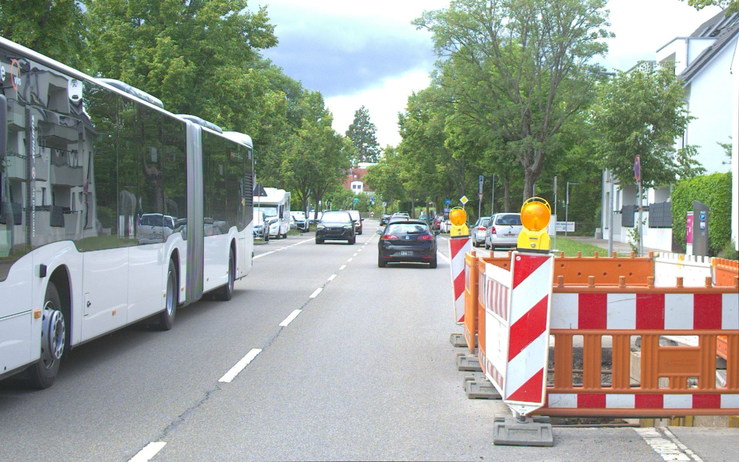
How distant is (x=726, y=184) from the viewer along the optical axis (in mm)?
46079

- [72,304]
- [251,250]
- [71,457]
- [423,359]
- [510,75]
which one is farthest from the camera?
[510,75]

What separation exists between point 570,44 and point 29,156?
198 ft

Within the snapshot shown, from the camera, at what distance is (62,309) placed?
36.7 ft

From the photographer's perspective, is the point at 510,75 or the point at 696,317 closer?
the point at 696,317

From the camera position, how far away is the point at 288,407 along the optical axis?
35.3ft

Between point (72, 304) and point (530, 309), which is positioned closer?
point (530, 309)

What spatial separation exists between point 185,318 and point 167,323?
345mm

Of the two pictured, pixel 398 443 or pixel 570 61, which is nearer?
pixel 398 443

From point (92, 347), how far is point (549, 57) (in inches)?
2455

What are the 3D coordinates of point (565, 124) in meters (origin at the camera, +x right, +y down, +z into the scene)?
(11.27, -5.74, 74.78)

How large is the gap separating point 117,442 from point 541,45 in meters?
67.7

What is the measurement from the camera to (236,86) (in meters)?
48.2

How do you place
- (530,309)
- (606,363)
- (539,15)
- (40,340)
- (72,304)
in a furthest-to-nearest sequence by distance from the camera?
(539,15)
(606,363)
(72,304)
(40,340)
(530,309)

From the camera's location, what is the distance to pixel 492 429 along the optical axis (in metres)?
9.71

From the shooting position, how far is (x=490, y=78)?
225 feet

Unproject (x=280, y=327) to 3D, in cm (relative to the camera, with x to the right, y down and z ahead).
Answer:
(-121, 139, 1835)

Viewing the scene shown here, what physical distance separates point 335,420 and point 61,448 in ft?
7.14

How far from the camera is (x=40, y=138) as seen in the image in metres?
10.0

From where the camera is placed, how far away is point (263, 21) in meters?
50.7

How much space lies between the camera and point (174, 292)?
54.2 feet

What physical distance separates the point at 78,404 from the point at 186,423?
1.32 metres

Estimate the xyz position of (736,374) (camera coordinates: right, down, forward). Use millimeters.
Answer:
(3706, 1469, 13209)
